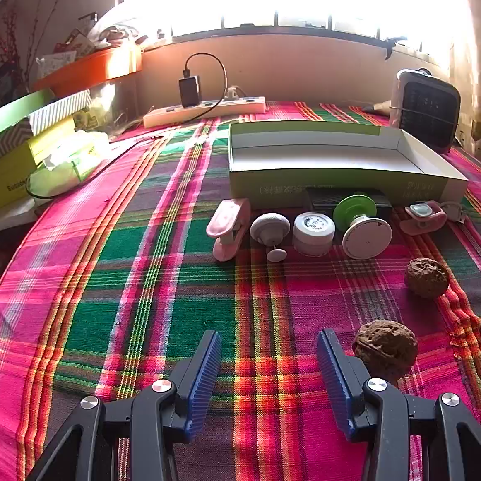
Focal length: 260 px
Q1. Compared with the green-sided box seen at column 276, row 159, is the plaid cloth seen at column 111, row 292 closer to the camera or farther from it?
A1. Closer.

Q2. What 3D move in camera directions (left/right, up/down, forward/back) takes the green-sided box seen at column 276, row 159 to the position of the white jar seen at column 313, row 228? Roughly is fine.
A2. Right: 0.02m, down: 0.10m, back: 0.11m.

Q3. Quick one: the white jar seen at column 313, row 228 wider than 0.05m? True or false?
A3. False.

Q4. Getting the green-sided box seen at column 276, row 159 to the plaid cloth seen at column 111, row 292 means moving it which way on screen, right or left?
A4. Left.

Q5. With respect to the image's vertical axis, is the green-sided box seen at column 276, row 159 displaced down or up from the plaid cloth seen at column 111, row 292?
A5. Up.

